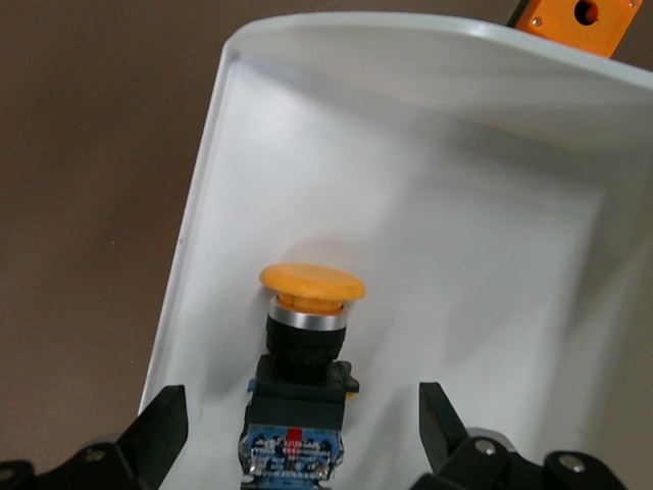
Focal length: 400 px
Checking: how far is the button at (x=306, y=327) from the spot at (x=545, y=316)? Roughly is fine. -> roughly 11 cm
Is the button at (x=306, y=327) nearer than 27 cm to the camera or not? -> yes
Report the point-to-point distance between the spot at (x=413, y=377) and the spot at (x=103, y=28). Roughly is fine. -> roughly 39 cm
